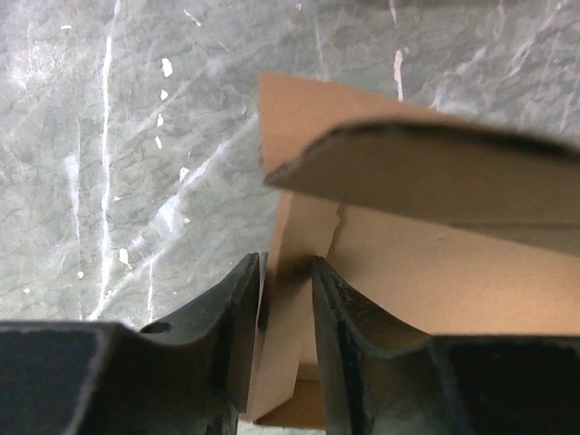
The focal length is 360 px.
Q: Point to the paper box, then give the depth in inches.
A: (435, 263), 6.8 inches
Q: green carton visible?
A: no
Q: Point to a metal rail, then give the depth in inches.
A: metal rail not visible
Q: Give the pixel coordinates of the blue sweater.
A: blue sweater not found
